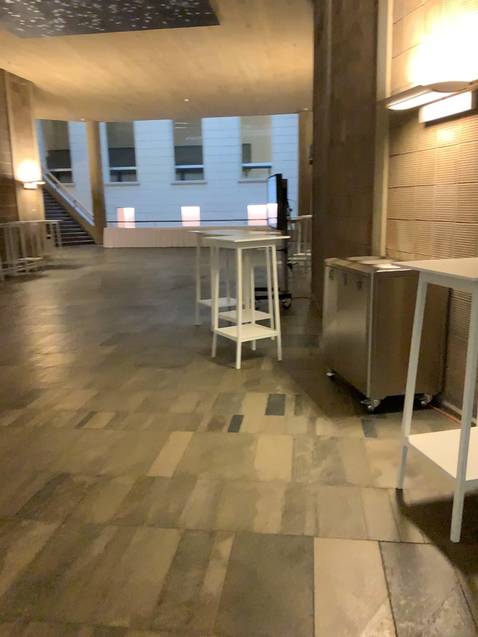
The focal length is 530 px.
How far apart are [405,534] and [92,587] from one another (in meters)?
1.35

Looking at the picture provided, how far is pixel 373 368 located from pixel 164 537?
193 centimetres

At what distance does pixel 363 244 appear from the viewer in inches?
194

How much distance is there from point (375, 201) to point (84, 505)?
3.38 metres

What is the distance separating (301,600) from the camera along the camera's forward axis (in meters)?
1.99

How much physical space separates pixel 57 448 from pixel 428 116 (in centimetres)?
333

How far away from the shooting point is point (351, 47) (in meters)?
4.89

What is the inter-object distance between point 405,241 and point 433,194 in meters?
0.50

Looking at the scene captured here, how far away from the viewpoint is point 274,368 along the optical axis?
15.7 ft

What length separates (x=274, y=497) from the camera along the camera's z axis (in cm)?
269

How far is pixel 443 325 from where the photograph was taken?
368 centimetres

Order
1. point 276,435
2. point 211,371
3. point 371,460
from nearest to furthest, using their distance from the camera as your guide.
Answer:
point 371,460, point 276,435, point 211,371

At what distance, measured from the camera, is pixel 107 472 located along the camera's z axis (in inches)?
116

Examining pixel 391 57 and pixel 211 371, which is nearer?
pixel 391 57

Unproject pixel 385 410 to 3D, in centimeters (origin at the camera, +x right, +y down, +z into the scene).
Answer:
(105, 70, 376)

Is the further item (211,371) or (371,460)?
(211,371)

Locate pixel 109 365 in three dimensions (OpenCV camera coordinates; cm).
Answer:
(-119, 50, 490)

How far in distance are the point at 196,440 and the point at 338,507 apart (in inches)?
42.9

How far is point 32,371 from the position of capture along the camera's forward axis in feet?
15.6

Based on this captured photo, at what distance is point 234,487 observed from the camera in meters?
2.79

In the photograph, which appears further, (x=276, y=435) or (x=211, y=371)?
(x=211, y=371)

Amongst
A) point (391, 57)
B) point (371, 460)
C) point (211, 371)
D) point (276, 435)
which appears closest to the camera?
point (371, 460)

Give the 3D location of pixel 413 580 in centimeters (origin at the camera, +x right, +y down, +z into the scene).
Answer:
(69, 106, 208)
